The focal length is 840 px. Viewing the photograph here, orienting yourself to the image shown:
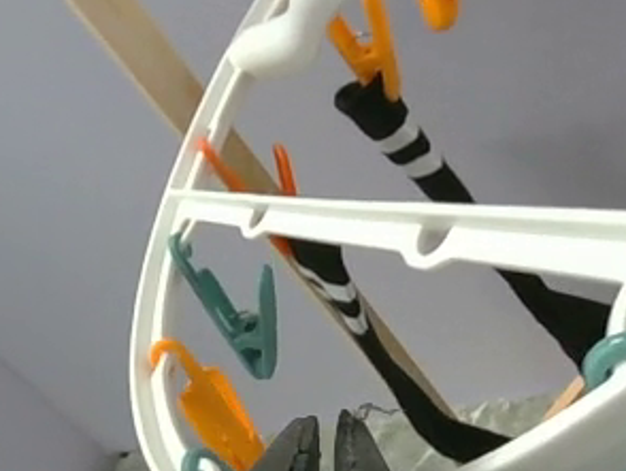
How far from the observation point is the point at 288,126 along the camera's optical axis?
0.595 metres

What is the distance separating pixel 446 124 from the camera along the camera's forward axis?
1.846 ft

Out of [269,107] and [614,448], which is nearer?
[614,448]

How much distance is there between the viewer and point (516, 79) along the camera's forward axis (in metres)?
0.527

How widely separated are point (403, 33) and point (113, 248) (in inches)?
13.35

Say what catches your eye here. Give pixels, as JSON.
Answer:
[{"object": "round white hanger", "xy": [509, 229]}]

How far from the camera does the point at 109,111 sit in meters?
0.630

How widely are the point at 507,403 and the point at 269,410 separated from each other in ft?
0.791

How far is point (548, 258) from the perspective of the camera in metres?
0.156

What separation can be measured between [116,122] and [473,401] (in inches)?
14.98

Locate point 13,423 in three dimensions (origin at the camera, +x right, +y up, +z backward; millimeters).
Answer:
(-329, -206, -917)

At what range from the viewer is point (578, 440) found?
0.132 meters

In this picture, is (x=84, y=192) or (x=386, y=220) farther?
(x=84, y=192)

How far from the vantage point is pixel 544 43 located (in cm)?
50.6

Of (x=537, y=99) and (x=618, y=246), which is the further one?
(x=537, y=99)

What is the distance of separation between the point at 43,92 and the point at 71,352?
1.094ft

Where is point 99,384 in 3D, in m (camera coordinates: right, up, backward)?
(-0.232, -0.162, -0.907)

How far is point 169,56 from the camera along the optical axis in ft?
1.359
